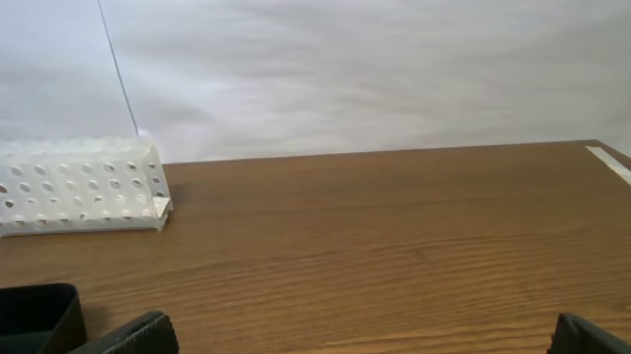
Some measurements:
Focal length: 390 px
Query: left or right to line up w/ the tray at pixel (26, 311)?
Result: Left
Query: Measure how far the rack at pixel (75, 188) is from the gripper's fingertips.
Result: Approximately 43.8 cm
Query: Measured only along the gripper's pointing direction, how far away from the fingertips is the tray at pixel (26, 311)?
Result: Approximately 12.5 cm
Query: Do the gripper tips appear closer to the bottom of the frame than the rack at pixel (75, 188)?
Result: Yes
